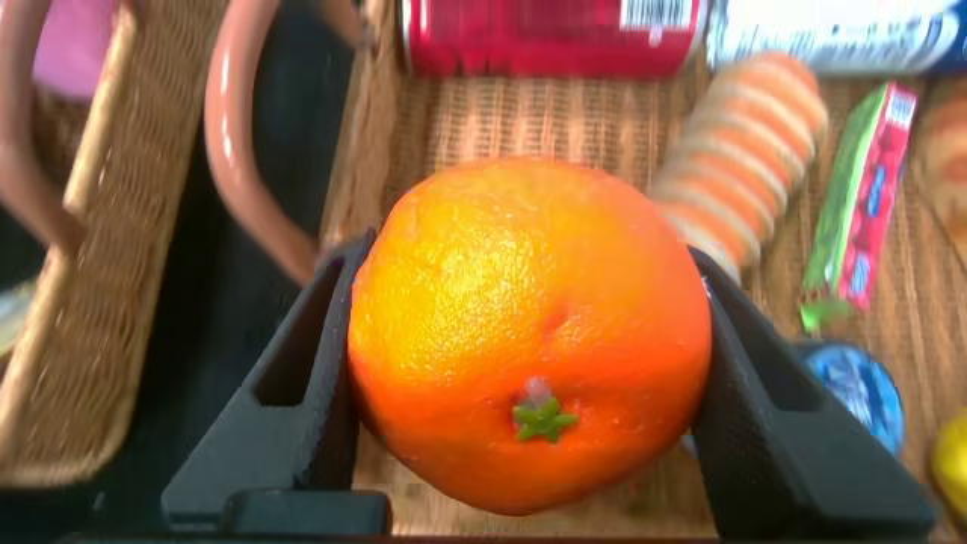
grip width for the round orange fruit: 2.7 in
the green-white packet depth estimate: 9.6 in
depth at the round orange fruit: 3.1 in
